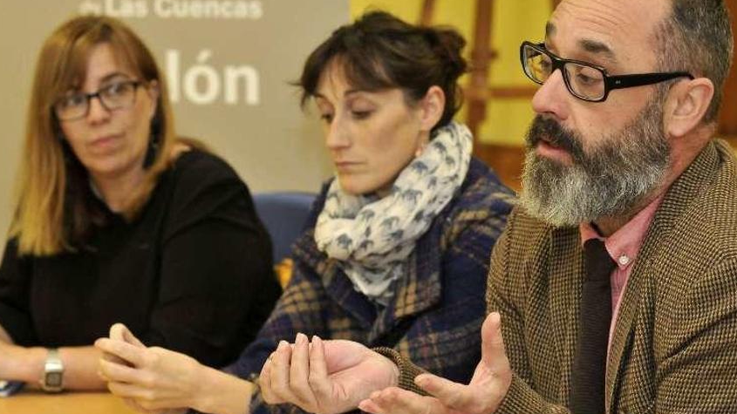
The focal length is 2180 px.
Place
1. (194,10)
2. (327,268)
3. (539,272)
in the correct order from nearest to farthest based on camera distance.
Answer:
(539,272), (327,268), (194,10)

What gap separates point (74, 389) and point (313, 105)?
207 cm

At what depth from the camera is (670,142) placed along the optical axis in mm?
3528

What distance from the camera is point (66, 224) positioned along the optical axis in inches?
216

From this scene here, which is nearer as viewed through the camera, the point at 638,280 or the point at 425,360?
the point at 638,280

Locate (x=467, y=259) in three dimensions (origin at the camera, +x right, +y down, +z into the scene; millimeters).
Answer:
(201, 106, 4406)

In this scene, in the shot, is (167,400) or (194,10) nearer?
(167,400)

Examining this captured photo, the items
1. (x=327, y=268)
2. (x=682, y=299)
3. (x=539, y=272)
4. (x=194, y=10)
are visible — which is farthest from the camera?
(x=194, y=10)

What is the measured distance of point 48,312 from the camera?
5453 millimetres

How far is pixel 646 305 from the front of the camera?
3309 mm

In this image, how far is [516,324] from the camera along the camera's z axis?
12.6ft

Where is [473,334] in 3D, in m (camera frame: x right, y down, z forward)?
(0.21, 0.25, 4.32)

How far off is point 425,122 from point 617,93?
1393mm

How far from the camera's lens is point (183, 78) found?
6.87 m

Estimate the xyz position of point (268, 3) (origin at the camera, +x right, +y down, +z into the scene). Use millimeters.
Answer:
(-312, -631, 6786)

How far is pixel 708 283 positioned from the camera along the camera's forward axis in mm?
3116

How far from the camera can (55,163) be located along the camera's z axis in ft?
18.2

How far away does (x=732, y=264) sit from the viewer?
10.2 feet

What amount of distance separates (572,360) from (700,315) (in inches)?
18.4

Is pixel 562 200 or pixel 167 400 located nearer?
pixel 562 200

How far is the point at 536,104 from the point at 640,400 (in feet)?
1.81

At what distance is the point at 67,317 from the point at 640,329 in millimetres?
2423

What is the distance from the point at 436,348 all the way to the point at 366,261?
411mm
